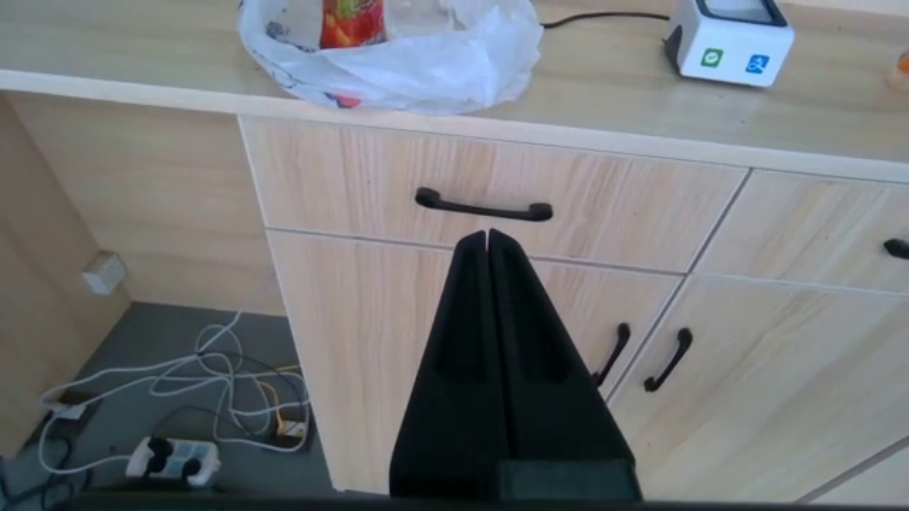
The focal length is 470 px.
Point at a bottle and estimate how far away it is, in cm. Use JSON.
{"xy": [358, 27], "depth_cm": 38.1}
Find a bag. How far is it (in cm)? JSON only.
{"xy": [449, 71], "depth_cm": 31.4}
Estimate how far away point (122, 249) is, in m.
1.21
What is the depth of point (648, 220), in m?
0.44
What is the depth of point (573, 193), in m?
0.42
